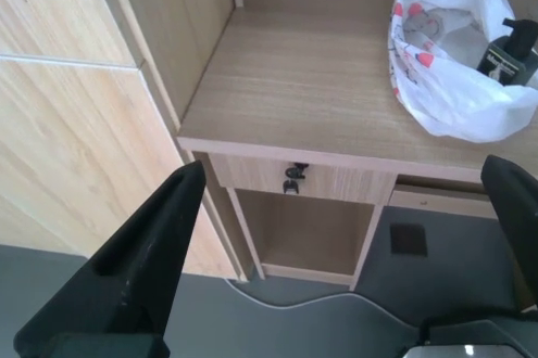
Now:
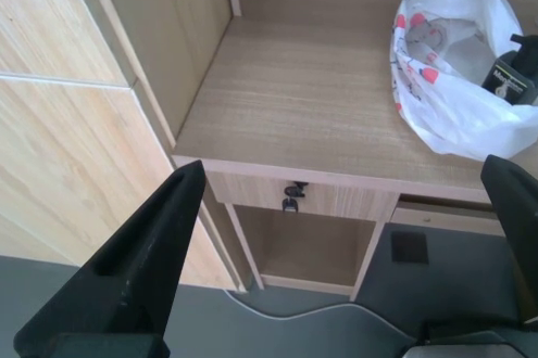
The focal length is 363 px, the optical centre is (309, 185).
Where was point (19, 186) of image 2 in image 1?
[27, 171]
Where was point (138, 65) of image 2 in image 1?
[146, 47]
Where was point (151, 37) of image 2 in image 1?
[158, 20]
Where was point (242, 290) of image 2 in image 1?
[243, 279]
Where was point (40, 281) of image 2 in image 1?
[45, 273]
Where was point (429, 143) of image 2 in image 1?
[425, 125]
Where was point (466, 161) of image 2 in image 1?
[461, 142]
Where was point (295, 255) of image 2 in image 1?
[295, 245]
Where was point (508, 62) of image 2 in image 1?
[500, 46]
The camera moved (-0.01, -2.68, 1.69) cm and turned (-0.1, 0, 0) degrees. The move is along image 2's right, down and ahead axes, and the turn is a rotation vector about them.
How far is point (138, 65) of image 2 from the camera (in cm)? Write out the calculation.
In image 1: (146, 47)
Lens distortion: small
Without the rotation = (146, 47) rotated by (0.1, 0, 0) degrees = (146, 46)
Parallax in y = 46 - 65 = -19 px
Pixels from centre = 46 - 185 = -139 px
Depth = (focal length * move down - pixels from centre * move ahead) / parallax = (363 * (-2.68) - (-139) * 1.69) / (-19) = (-972.84 - (-234.91)) / (-19) = -737.93 / (-19) = 38.8 cm
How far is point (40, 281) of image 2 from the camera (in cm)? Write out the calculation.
In image 1: (45, 273)
Lens distortion: small
Without the rotation = (45, 273) rotated by (0.1, 0, 0) degrees = (45, 272)
Parallax in y = 272 - 281 = -9 px, too small to triangulate
Estimated depth ~ 112.9 cm
